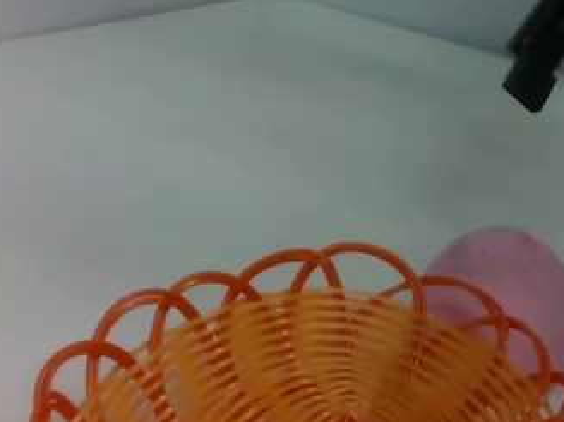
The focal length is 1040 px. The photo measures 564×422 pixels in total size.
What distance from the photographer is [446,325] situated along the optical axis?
1.066 feet

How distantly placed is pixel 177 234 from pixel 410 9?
18.40 inches

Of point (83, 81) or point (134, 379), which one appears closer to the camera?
point (134, 379)

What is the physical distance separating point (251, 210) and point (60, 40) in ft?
0.812

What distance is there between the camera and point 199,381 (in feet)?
0.994

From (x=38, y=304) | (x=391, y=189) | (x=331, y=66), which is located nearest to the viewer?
(x=38, y=304)

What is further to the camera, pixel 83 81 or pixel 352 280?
pixel 83 81

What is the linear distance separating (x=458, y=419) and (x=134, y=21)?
51.9cm

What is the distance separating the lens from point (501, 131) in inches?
26.50

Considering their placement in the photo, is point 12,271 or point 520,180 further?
point 520,180

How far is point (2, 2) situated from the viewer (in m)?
0.630

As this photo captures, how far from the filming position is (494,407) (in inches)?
11.79

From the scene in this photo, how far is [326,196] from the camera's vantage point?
525 mm

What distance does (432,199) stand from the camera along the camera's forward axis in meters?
0.543

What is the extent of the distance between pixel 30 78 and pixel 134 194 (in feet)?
0.521

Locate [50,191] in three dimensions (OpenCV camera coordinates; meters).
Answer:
(-0.105, -0.009, 0.480)

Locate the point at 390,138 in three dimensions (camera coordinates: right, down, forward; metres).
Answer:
(0.065, -0.044, 0.621)

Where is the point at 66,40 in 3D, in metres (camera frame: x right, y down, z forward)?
(-0.139, -0.111, 0.680)

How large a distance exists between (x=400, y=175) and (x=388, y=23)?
345 millimetres

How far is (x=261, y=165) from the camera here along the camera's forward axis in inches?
21.62

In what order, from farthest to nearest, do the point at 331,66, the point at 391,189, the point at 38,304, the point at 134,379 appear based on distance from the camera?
1. the point at 331,66
2. the point at 391,189
3. the point at 38,304
4. the point at 134,379

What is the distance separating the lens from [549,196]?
1.895ft

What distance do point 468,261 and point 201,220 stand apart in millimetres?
161
